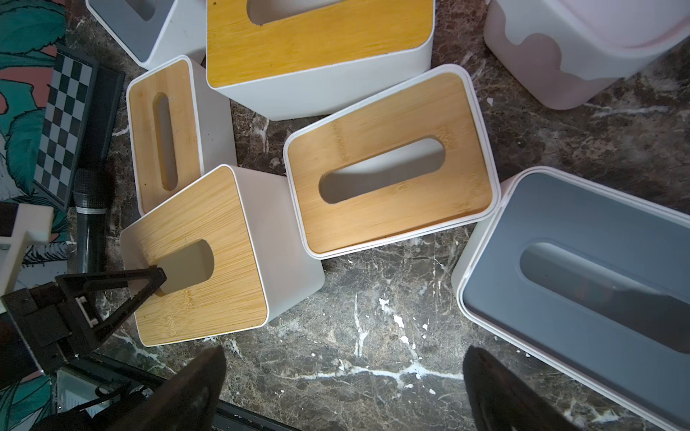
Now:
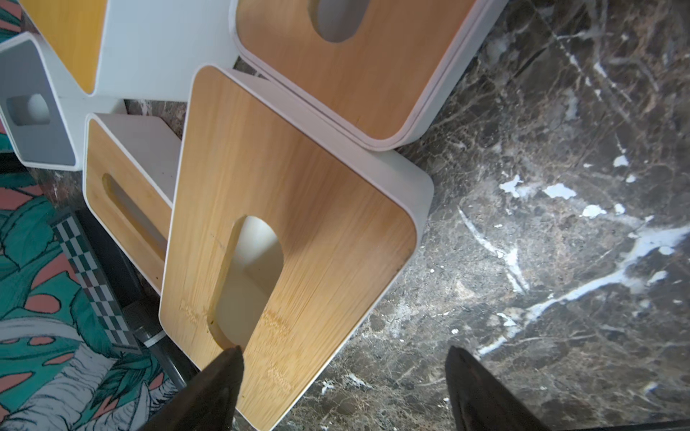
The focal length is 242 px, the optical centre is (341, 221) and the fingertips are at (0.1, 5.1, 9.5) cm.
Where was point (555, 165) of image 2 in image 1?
[404, 308]
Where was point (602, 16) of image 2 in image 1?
[451, 265]
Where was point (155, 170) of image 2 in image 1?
[205, 128]
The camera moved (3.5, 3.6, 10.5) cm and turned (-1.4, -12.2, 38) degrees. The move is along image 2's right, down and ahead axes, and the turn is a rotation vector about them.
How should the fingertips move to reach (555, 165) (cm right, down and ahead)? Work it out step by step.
In image 1: (404, 308)
Lens distortion: small, but non-square pixels can throw off triangulation
Estimated depth ~ 14.3 cm
Right of the camera ~ 12.7 cm
Down from the camera ~ -3.1 cm
Offset = (right, down, depth) - fingertips = (12.7, -3.1, 14.3) - (0.1, 5.1, 9.5) = (12.6, -8.2, 4.8) cm
Between the fingers? no
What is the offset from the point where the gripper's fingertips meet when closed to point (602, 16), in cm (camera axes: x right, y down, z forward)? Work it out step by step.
In image 1: (451, 265)
Lens distortion: small, but non-square pixels can throw off triangulation
Estimated depth ~ 12.0 cm
Right of the camera ~ 13.0 cm
Down from the camera ~ -9.5 cm
Offset = (right, down, depth) - fingertips = (13.0, -9.5, 12.0) - (0.1, 5.1, 9.5) = (12.9, -14.6, 2.5) cm
Between the fingers? no
